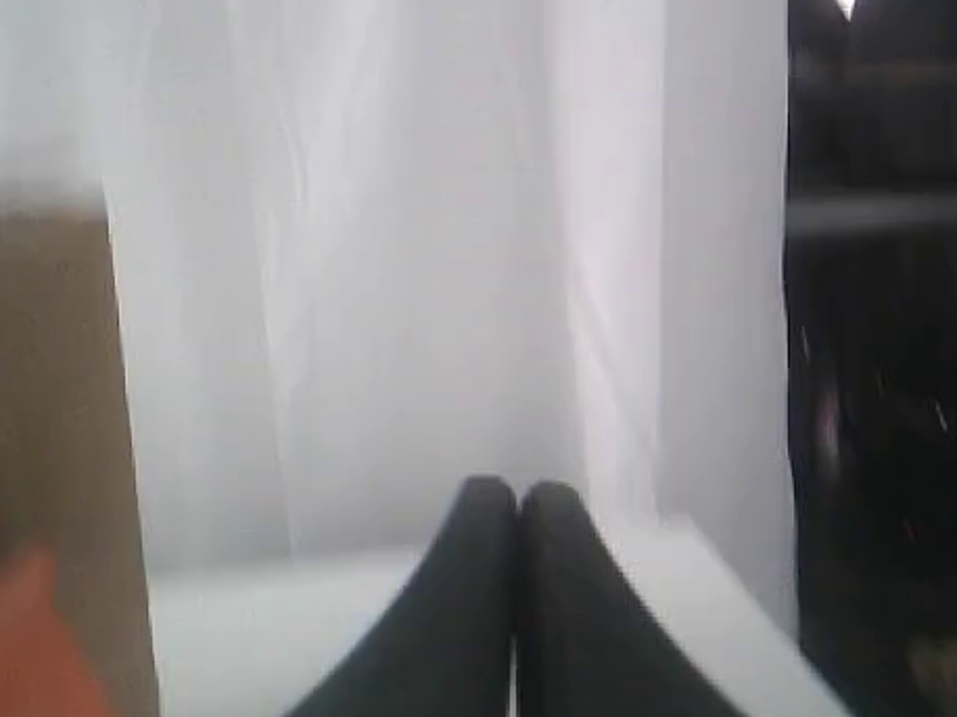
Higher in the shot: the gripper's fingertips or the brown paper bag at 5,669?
The gripper's fingertips
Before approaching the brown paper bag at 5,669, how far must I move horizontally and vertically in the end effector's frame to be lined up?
15.7 cm to the left / 15.3 cm down
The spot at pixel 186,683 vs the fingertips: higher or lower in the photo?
Lower
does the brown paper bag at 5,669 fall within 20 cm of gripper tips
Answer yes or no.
No
